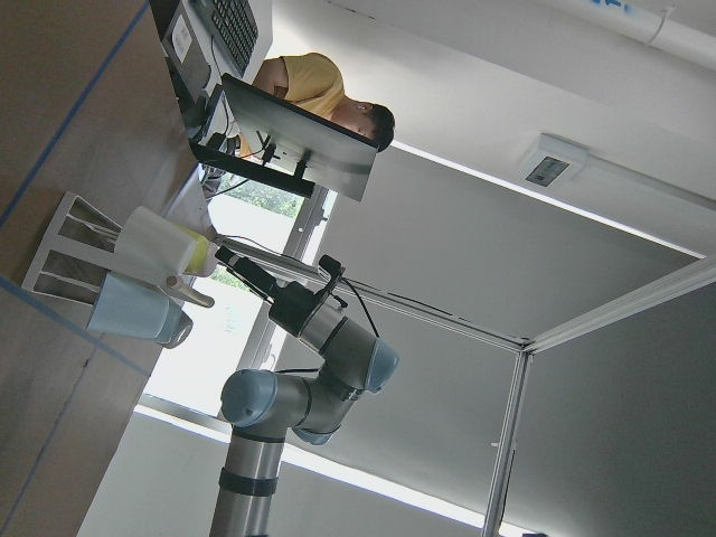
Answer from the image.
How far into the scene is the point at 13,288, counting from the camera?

0.616 meters

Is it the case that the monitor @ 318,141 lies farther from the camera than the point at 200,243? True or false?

true

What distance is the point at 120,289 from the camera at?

0.649 meters

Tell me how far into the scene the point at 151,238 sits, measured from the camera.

0.669 meters

